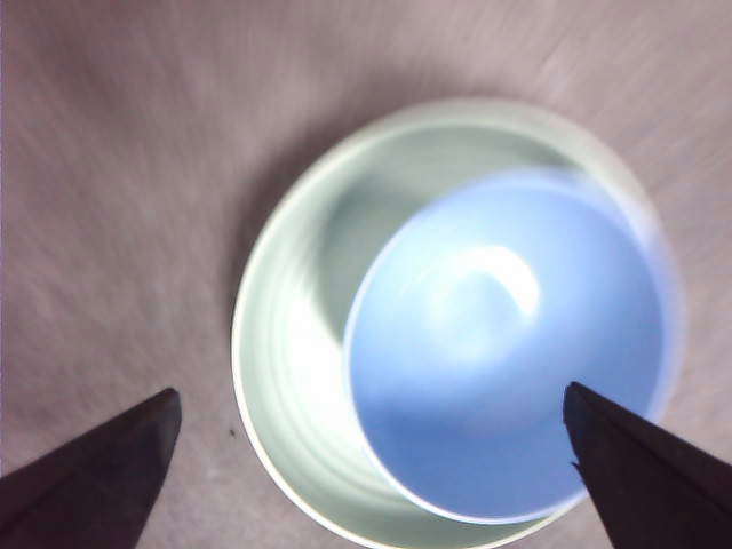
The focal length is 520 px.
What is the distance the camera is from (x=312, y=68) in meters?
0.226

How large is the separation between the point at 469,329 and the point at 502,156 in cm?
8.2

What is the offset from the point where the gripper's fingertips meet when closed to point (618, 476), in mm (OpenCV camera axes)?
(45, 8, -25)

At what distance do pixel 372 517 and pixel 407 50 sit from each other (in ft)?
0.711

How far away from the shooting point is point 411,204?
23.8 centimetres

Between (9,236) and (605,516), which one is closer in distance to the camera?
(605,516)

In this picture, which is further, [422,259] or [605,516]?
[422,259]

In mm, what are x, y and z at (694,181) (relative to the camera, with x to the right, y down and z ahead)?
(162, -47, 263)

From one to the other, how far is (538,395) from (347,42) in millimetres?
180

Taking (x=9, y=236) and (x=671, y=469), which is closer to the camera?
(x=671, y=469)

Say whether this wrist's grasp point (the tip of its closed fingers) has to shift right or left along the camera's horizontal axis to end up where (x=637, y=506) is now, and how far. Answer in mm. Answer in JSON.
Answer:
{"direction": "right", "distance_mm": 46}

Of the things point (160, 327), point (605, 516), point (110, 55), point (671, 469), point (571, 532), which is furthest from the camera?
point (571, 532)

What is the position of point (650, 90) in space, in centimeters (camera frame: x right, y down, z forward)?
(13.3, -8.9, 25.1)

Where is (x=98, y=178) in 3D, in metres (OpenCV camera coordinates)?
(-0.116, -0.041, 0.220)

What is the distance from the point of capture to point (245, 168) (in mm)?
229

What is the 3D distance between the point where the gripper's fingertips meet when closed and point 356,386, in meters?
0.086

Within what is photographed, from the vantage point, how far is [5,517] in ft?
0.239

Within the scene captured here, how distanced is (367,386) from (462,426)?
5.2cm

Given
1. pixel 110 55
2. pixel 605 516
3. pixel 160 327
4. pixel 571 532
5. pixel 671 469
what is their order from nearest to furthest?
1. pixel 671 469
2. pixel 605 516
3. pixel 110 55
4. pixel 160 327
5. pixel 571 532

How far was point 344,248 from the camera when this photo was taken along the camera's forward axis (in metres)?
0.235

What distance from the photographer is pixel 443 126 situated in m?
0.215

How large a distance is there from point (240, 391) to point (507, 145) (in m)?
0.154

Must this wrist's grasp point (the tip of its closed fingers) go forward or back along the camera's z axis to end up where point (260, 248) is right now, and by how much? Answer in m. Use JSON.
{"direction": "forward", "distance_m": 0.083}

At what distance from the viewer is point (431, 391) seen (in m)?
0.246

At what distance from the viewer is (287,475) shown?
234 mm

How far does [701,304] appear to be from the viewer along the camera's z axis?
27.6 centimetres

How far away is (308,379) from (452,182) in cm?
11.2
